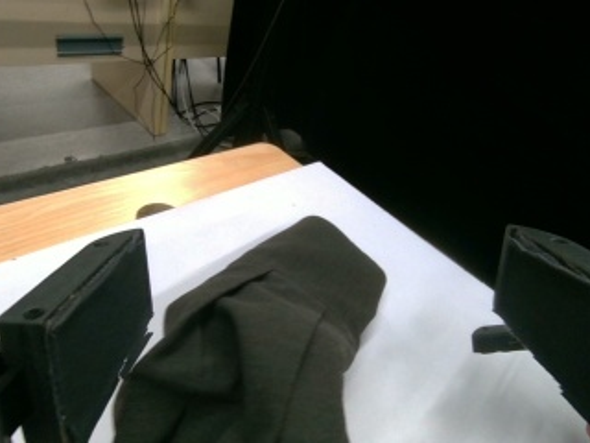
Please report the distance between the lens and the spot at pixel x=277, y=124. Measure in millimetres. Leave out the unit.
1632
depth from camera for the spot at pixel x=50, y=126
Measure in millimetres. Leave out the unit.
1511
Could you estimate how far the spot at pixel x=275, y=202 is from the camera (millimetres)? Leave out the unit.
492
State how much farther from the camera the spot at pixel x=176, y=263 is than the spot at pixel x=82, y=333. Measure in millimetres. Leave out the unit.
309
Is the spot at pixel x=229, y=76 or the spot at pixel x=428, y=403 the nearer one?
spot at pixel x=428, y=403
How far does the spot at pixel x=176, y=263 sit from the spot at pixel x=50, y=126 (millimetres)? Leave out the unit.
1469
